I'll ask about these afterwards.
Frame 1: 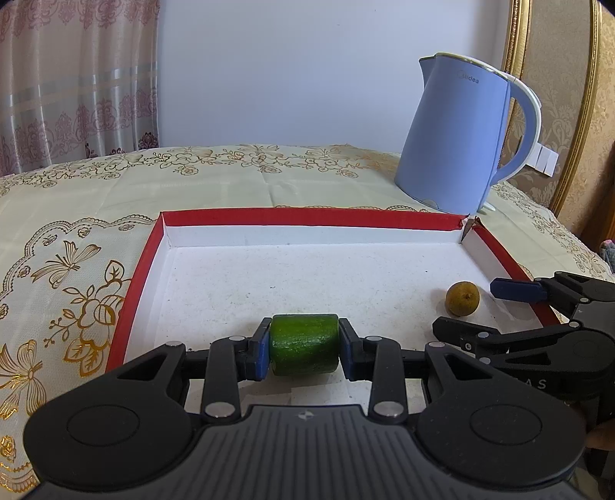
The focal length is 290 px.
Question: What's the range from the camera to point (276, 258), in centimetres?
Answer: ~23.9 centimeters

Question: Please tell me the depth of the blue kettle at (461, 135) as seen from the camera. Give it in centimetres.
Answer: ~32.4 centimeters

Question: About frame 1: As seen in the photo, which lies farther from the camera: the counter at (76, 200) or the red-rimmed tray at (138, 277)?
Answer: the counter

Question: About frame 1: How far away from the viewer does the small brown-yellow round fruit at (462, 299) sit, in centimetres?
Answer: ~19.8 centimeters

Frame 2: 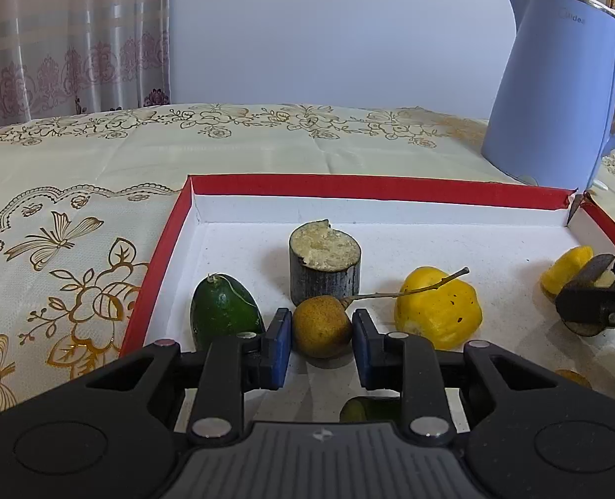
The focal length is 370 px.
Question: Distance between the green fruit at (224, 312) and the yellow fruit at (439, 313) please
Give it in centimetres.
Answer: ~9.6 centimeters

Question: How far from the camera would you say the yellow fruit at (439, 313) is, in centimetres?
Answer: ~16.3 centimeters

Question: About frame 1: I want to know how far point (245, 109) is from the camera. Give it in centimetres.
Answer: ~95.2 centimeters

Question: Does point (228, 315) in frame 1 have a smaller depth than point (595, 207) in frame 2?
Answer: yep

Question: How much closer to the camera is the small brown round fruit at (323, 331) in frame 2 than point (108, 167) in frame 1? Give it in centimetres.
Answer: 21.5 centimeters

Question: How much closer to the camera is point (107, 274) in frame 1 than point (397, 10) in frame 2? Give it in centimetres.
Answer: 60.7 centimeters

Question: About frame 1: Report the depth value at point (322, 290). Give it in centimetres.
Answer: ~21.7 centimeters

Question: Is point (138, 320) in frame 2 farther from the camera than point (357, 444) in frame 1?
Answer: yep

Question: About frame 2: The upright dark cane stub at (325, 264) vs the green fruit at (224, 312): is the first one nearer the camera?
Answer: nope

